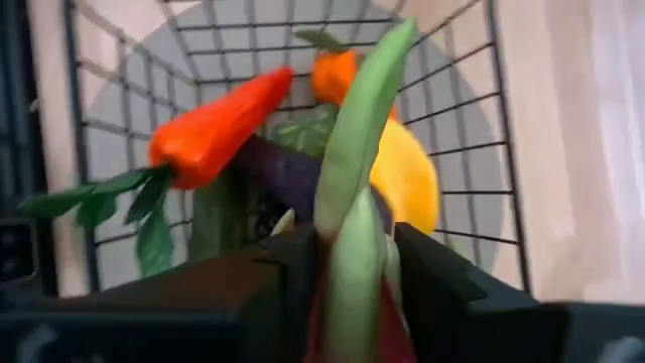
- less depth (the point at <395, 247> vs the point at <603, 85>): point at <395, 247>
- less depth (the point at <29, 286> vs the point at <474, 168>): point at <29, 286>
- less depth (the point at <348, 74> vs the point at <573, 210>): point at <348, 74>
- lens-to-point at <311, 93> distance (millimeters): 284
- measured distance the point at <474, 168> to the point at <348, 74> (millimeters): 162
